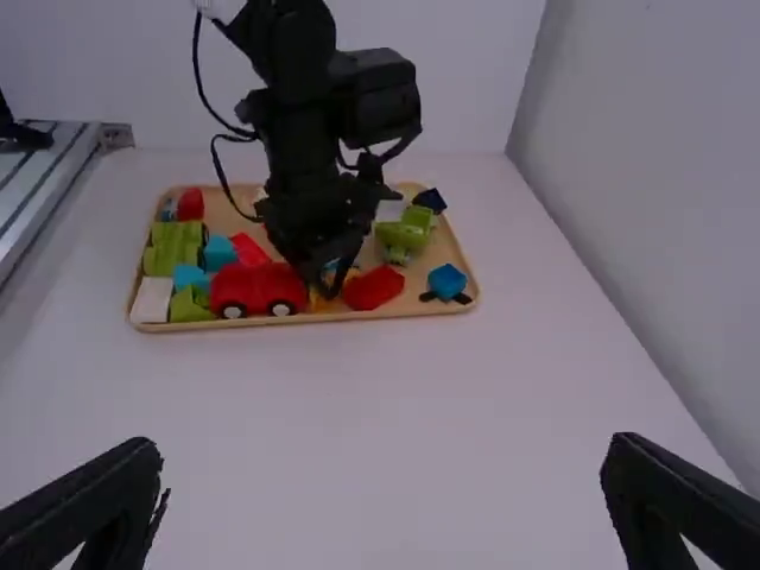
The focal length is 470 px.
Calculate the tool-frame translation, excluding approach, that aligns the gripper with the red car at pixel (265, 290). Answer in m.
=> left 0.120, down 0.134
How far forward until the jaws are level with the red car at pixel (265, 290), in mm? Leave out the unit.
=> 355
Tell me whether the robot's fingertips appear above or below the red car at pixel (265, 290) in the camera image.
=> below
